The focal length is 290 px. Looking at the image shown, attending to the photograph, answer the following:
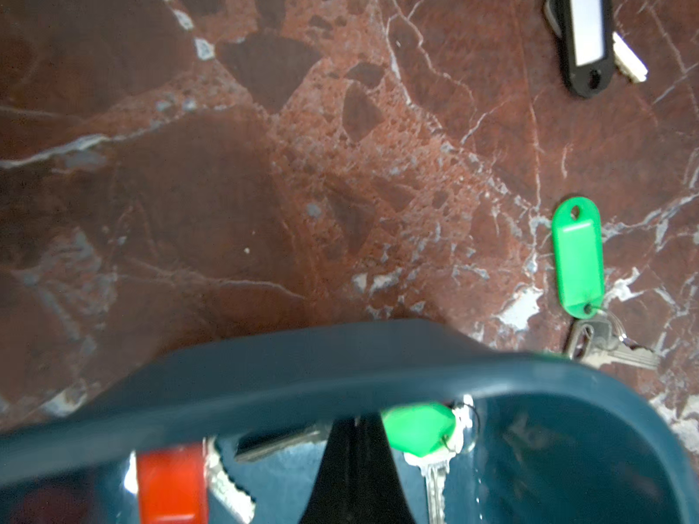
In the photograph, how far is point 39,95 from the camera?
9.1 cm

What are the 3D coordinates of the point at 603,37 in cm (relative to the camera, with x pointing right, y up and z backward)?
(9.8, 8.1, -10.9)

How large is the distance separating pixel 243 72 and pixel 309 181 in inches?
1.54

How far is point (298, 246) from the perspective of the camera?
0.352ft

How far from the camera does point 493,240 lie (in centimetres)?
11.8

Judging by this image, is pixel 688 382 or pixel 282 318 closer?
pixel 282 318

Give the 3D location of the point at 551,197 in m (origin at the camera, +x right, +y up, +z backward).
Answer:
(0.084, 0.025, -0.120)

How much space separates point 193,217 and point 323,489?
0.279 feet

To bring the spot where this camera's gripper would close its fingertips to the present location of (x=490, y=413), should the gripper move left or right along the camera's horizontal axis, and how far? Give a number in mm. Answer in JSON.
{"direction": "right", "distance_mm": 53}

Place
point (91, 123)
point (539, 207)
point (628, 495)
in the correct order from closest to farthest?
point (628, 495) < point (91, 123) < point (539, 207)

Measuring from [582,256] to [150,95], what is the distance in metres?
0.171

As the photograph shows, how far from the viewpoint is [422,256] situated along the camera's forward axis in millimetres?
114

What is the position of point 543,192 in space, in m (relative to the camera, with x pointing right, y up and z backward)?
(0.080, 0.027, -0.119)

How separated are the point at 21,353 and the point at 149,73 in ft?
0.309

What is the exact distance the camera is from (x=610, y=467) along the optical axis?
0.226 ft

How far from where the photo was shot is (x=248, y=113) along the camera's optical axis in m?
0.100

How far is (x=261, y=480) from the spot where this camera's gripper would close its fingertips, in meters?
0.047

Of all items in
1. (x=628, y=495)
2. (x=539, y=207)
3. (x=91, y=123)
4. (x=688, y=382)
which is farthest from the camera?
(x=688, y=382)

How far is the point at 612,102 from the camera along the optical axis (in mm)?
119

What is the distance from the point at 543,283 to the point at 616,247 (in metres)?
0.038

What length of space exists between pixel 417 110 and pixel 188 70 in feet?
0.257

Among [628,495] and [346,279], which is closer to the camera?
[628,495]

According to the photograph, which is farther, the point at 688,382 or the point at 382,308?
the point at 688,382

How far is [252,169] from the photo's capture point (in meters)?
0.102

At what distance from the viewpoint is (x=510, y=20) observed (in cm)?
10.9

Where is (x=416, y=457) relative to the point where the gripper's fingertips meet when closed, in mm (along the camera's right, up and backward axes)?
(24, -23, -21)

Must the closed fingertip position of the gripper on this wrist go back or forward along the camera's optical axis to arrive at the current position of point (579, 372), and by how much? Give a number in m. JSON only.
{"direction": "back", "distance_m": 0.045}
